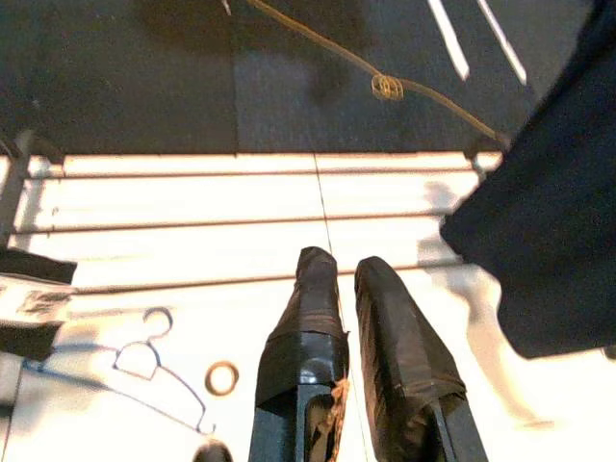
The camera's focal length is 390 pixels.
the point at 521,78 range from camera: 117 cm
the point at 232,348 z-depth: 68 cm
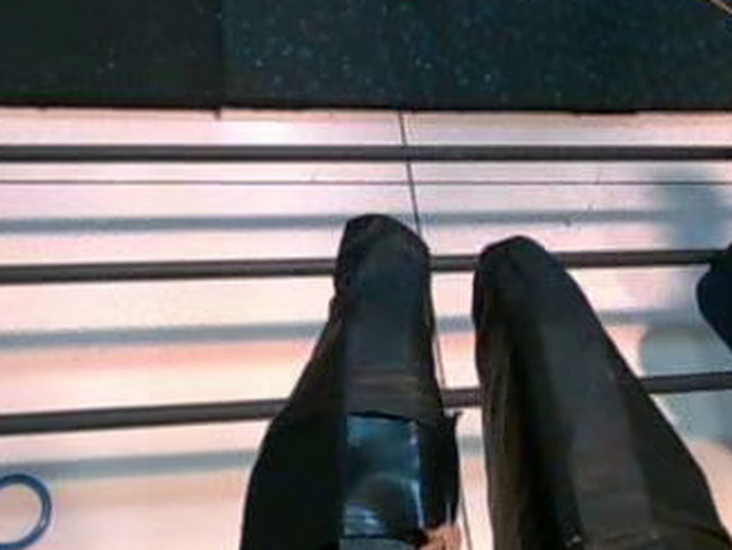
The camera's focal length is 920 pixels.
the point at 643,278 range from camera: 86 cm
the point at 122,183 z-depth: 82 cm
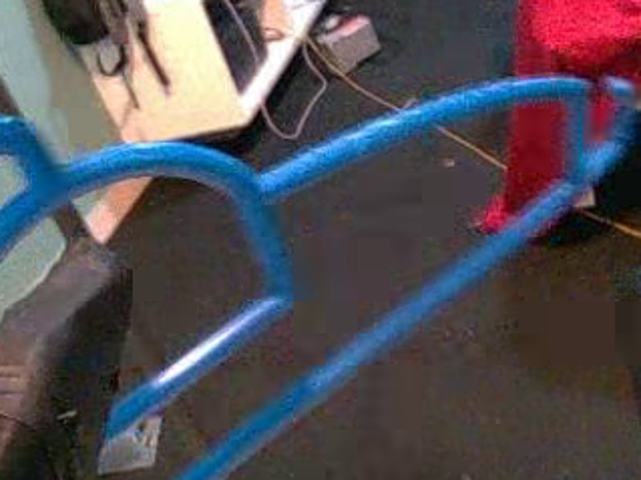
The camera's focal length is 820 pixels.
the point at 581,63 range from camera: 109 cm
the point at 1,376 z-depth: 7 cm
